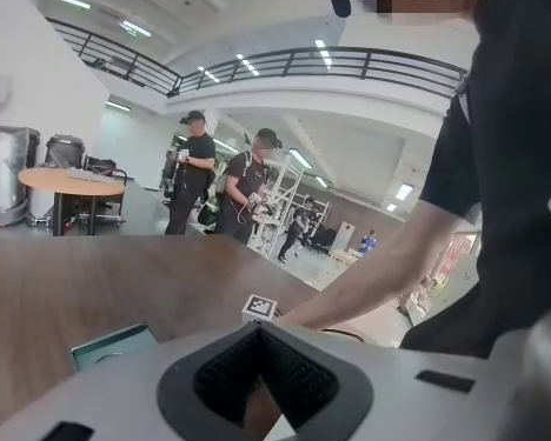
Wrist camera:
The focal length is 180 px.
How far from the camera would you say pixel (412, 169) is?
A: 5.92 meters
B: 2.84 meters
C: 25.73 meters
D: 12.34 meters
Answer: B
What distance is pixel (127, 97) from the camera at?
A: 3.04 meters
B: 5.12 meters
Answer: A
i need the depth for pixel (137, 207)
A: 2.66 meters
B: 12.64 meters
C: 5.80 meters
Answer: A
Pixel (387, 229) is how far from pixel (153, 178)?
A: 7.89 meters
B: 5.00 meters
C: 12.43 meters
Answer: A
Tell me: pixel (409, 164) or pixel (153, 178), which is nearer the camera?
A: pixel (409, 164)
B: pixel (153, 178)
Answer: A
